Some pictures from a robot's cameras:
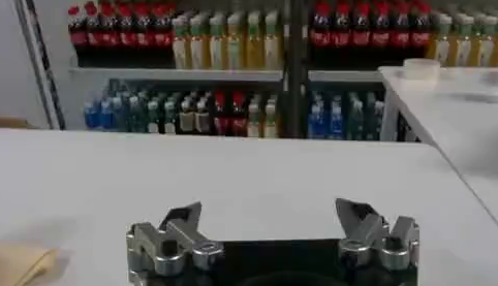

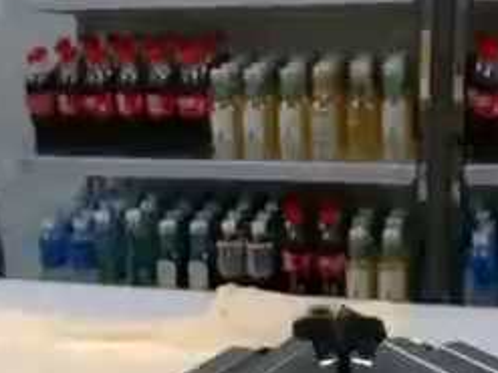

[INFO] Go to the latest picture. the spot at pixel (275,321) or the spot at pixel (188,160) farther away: the spot at pixel (188,160)
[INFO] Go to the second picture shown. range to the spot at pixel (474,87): 50 inches
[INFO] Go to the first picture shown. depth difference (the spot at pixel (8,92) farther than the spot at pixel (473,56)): 43 inches
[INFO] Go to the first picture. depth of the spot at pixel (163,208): 17 inches
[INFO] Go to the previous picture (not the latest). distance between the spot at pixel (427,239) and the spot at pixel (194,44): 46 inches
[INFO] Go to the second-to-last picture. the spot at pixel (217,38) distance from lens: 52 inches
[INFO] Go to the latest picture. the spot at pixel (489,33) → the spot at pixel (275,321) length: 40 inches
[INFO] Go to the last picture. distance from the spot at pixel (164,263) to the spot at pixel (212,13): 25 inches
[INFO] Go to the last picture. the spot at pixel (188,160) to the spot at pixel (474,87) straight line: 24 inches
